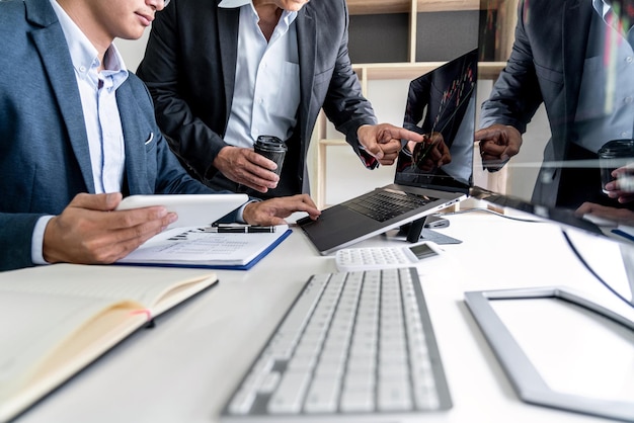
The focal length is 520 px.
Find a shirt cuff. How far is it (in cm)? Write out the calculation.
Location: (38, 240)
Opposite edges: (35, 263), (43, 216)
Apparent size = √((43 − 35)² + (263 − 216)²) = 48 px
Real size ≈ 6.5 cm
Depth = focal length × real size / apparent size = 520 × 6.5 / 48 = 70.4 cm
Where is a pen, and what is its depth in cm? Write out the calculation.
Location: (241, 229)
Opposite edges: (205, 229), (274, 229)
Apparent size = 274 − 205 = 69 px
Real size ≈ 13.1 cm
Depth = focal length × real size / apparent size = 520 × 13.1 / 69 = 98.7 cm
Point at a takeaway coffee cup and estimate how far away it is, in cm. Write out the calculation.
Location: (271, 150)
Opposite edges: (259, 136), (283, 163)
Apparent size = √((283 − 259)² + (163 − 136)²) = 36 px
Real size ≈ 7.3 cm
Depth = focal length × real size / apparent size = 520 × 7.3 / 36 = 105.4 cm
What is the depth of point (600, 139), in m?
0.50
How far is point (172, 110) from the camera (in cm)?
143.3
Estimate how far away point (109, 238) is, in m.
0.69
